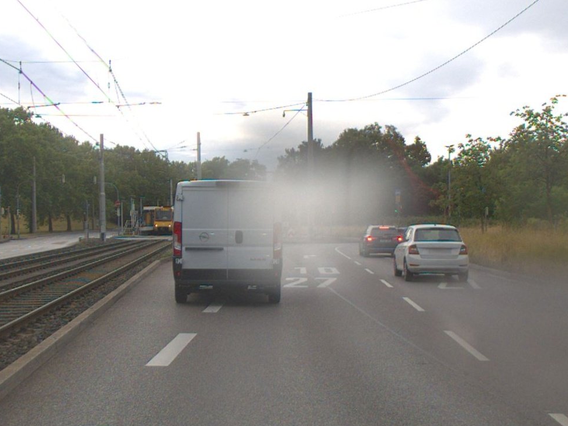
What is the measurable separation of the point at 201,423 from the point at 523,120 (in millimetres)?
35520

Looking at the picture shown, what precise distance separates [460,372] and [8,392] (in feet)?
13.9

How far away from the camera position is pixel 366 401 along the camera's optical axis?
7714 mm

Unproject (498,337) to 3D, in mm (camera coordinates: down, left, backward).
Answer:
(1485, -2690, -11929)

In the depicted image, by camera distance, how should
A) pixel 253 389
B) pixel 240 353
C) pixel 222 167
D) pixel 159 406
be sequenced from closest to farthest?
1. pixel 159 406
2. pixel 253 389
3. pixel 240 353
4. pixel 222 167

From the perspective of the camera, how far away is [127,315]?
46.6ft

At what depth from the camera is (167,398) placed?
7.74 metres

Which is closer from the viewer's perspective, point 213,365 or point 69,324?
point 213,365

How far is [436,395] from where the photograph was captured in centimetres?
796

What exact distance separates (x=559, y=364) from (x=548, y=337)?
7.50ft

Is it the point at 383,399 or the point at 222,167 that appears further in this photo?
the point at 222,167

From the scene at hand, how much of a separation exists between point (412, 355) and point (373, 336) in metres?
1.76

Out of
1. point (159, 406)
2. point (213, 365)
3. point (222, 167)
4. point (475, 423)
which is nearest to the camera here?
point (475, 423)

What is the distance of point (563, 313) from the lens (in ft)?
50.1

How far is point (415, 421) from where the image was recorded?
275 inches

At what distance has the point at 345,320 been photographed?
45.1 feet

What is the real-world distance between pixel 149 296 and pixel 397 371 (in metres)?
9.20

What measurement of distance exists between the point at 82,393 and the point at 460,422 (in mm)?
3154

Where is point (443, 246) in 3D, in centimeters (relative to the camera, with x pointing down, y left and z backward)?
(82, -405, -2424)

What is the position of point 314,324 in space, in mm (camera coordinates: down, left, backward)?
(1489, -430, -13321)

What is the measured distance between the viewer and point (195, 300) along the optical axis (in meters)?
16.8

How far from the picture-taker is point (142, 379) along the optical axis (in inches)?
340

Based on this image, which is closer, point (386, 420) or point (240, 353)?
point (386, 420)
